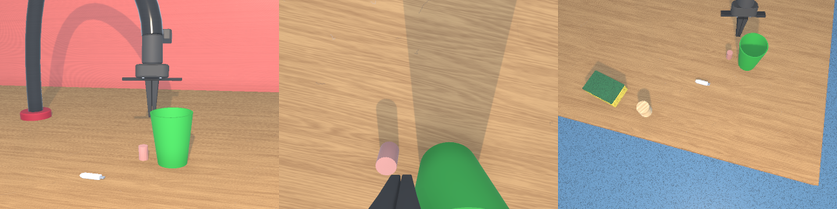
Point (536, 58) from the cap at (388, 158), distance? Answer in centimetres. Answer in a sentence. That's roughly 15.2 cm.
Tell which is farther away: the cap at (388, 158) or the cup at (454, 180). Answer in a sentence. The cap is more distant.
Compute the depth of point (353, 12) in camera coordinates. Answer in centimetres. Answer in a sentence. It's about 20.7 cm away.
